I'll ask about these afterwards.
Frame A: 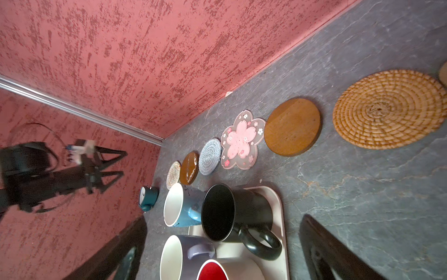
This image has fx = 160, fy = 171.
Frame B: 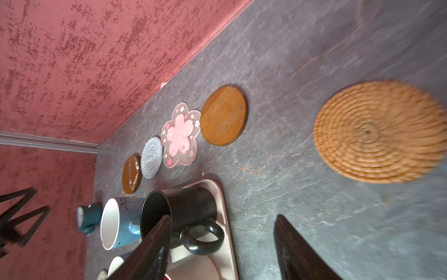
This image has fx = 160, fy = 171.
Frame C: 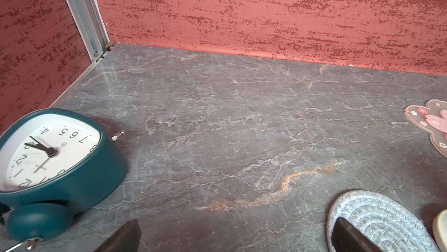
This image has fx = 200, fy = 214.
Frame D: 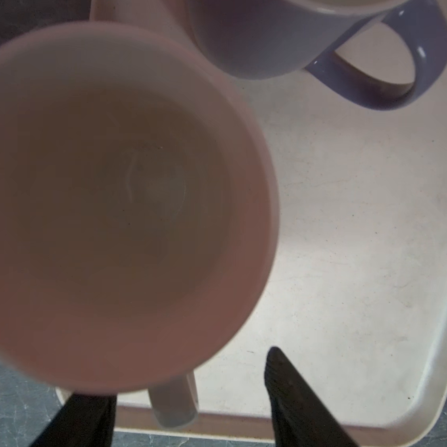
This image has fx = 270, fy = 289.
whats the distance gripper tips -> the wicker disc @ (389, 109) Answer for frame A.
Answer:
around 0.261 m
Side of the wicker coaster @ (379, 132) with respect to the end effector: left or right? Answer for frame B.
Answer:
right
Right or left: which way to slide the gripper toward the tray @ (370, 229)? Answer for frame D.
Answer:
right
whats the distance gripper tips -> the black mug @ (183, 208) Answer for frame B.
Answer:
around 0.149 m
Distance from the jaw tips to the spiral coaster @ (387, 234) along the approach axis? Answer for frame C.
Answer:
around 0.057 m
